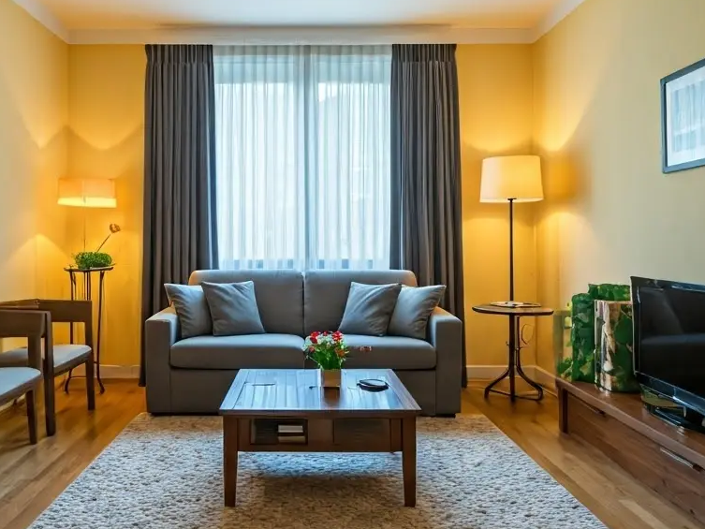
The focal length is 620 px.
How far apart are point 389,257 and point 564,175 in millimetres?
1453

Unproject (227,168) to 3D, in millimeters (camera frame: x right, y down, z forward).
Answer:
(-1025, -784, 4997)

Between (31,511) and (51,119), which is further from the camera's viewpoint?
(51,119)

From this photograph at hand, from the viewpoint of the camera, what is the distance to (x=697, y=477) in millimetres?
2583

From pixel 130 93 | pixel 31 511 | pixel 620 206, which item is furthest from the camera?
pixel 130 93

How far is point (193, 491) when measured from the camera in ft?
9.07

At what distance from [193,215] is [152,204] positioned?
0.34 metres

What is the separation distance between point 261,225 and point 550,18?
2.77m

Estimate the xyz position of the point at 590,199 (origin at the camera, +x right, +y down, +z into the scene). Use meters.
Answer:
(1.61, -0.45, 4.38)

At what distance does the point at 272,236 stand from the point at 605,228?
2437 millimetres

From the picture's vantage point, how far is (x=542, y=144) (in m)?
5.14

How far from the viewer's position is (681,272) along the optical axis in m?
3.34

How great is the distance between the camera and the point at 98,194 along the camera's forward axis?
4.53 m

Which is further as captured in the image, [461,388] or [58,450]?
[461,388]

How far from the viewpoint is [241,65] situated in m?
5.00

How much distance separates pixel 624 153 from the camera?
391 cm

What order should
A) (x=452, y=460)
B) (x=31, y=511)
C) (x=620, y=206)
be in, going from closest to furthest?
(x=31, y=511)
(x=452, y=460)
(x=620, y=206)

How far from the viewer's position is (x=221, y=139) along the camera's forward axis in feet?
16.4

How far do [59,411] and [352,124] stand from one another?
306cm

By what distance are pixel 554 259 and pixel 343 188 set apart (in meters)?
1.74

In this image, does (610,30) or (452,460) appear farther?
(610,30)

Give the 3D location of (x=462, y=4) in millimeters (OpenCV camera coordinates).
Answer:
(804, -1935, 4610)

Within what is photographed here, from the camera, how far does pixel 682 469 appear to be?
2.68 m
